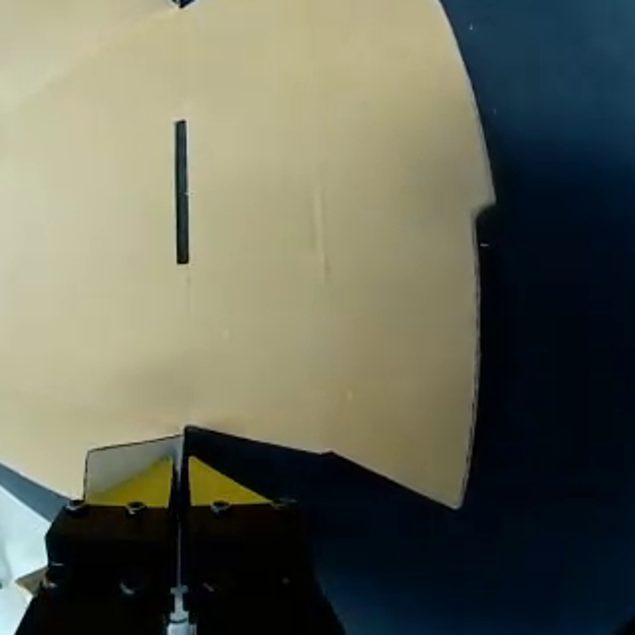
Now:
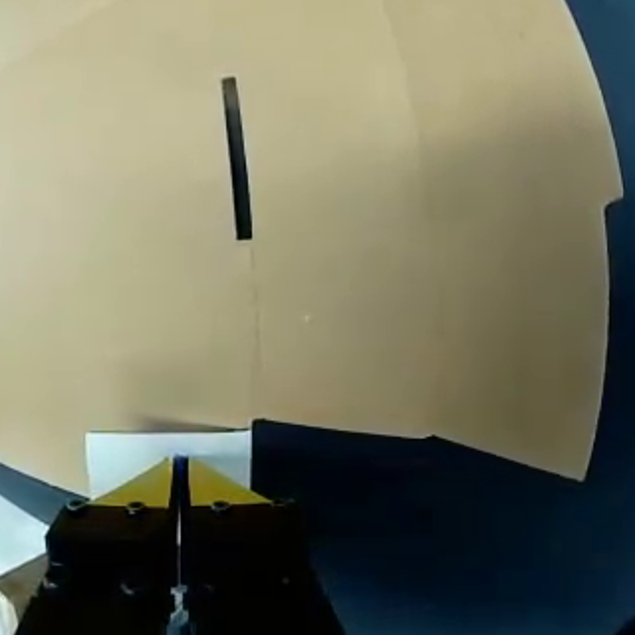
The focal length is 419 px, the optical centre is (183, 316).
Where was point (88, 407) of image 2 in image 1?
[63, 410]
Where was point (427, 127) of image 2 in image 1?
[341, 154]
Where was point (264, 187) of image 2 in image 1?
[199, 218]
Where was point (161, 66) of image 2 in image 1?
[130, 108]
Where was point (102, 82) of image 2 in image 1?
[86, 122]
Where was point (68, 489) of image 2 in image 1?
[52, 478]
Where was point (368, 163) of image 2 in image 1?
[284, 193]
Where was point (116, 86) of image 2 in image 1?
[96, 126]
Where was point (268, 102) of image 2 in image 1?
[207, 140]
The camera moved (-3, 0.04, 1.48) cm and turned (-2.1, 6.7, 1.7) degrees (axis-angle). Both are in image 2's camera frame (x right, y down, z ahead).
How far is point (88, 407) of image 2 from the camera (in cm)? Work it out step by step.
In image 1: (63, 410)
Lens distortion: small
Corrected for the turn = (63, 410) rotated by (2.1, -6.7, -1.7) degrees = (12, 402)
Shift in x = 12 − 88 = -76 px
Pixels from centre = 12 − 183 = -171 px
Depth = (focal length × move right − pixels from centre × move ahead) ÷ shift = (419 × (-3) − (-171) × 1.48) ÷ (-76) = (-1257 − (-253.08)) ÷ (-76) = -1003.92 ÷ (-76) = 13.2 cm
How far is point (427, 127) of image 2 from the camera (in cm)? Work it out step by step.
In image 1: (341, 154)
Lens distortion: too large to triangulate
Estimated depth ≈ 7.7 cm
